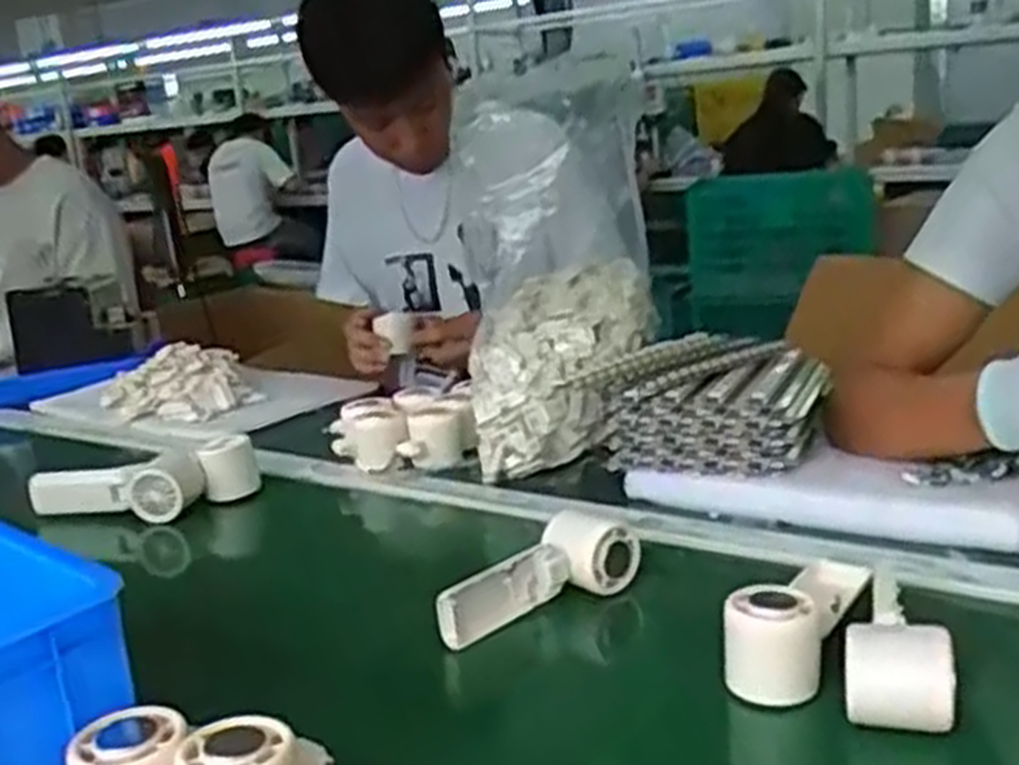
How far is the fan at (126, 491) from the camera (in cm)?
106.0
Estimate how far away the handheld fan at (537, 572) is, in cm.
77.5
